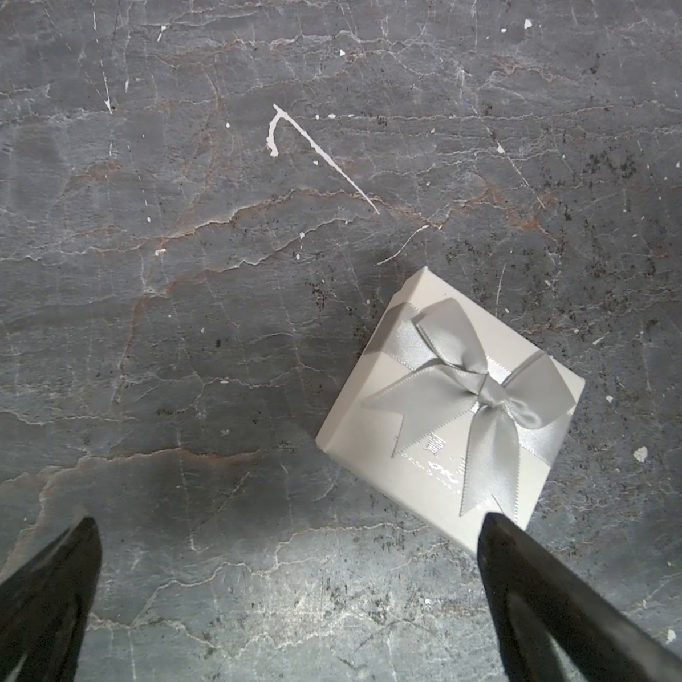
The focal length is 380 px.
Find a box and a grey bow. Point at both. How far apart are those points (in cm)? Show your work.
Box: pixel (418, 476), depth ~ 13.1 cm
Grey bow: pixel (430, 340), depth ~ 13.7 cm
Offset across the image ~ 4.4 cm
Depth offset = 13.7 - 13.1 = 0.6 cm
Distance = sqrt(offset across the image**2 + depth offset**2) = sqrt(4.4**2 + 0.6**2) = 4.4 cm
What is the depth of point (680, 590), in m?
0.172
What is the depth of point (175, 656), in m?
0.142
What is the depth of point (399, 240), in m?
0.182
